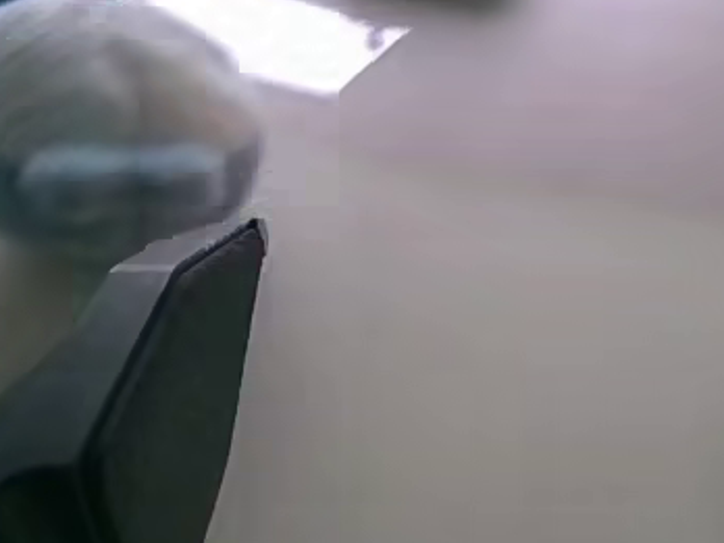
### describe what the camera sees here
A black angular part at the lower left, a blurry rounded greyish-beige object with a dark band at the upper left, and a plain pale grey surface with a bright white patch at the top.

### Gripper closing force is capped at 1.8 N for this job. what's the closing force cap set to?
The closing force cap is 1.8 N.

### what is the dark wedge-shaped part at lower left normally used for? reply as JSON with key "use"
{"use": "gripping and holding objects"}

### Tell me how far it is between point (x=360, y=98) and the spot seen at (x=88, y=117). Roughly is fine.
100 mm

### Work out how far the spot seen at (x=88, y=117) is from the camera's viewpoint. Roughly is fine.
207 mm

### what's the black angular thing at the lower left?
It's a finger of the gripper.

### Which one's further back, point (x=132, y=431) or point (x=236, y=117)?
point (x=236, y=117)

